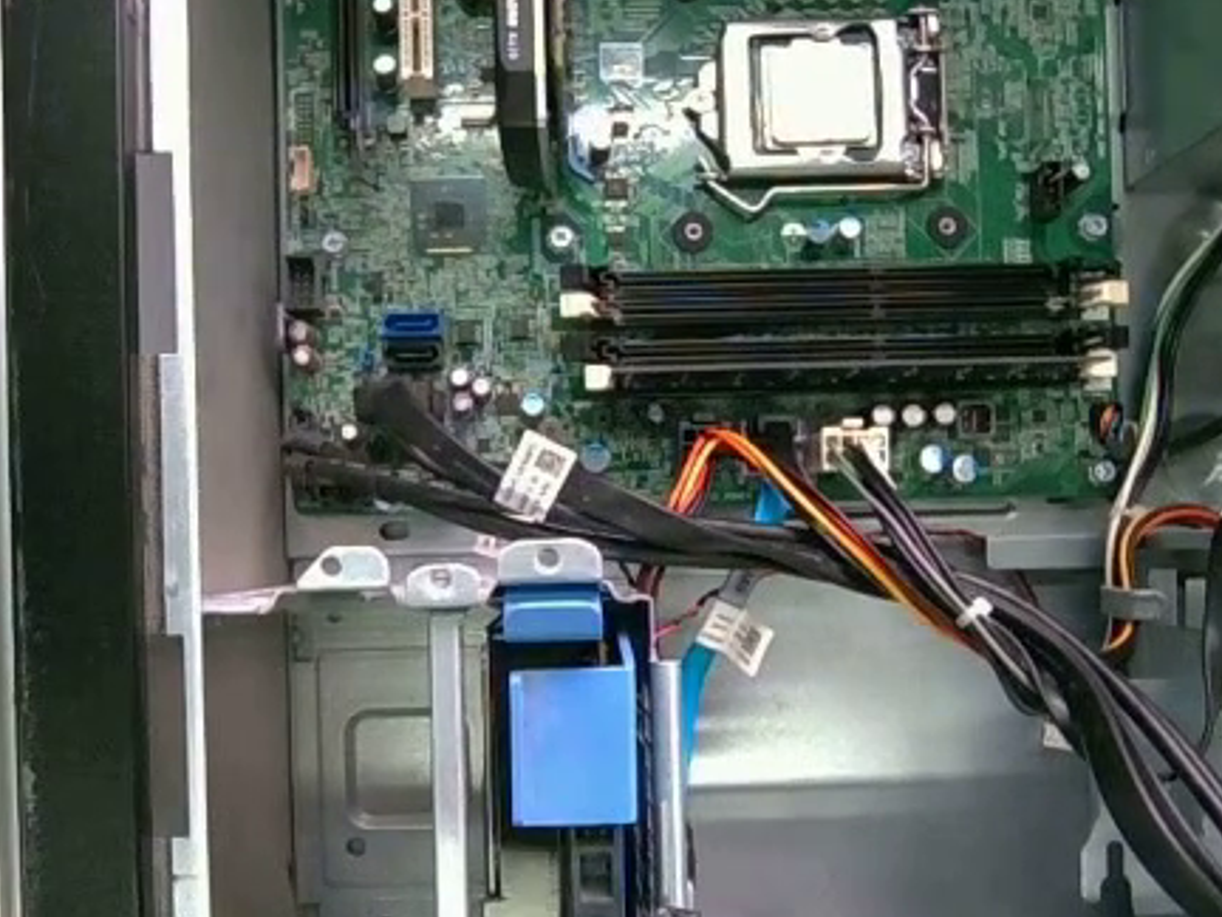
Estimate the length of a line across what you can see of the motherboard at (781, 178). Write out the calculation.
Actual span ≈ 24.3 cm
Edge pixels: (287, 178), (1110, 178)
Apparent span = 1110 - 287 = 823 px
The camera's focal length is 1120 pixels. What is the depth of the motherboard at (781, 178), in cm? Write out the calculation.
Depth = focal length × actual span / apparent span = 1120 × 24.3 / 823 = 33.1 cm
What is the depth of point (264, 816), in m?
0.299
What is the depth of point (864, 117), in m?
0.324
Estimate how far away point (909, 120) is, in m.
0.327
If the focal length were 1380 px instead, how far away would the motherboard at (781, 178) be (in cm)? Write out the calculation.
Depth = focal length × actual span / apparent span = 1380 × 24.3 / 823 = 40.7 cm
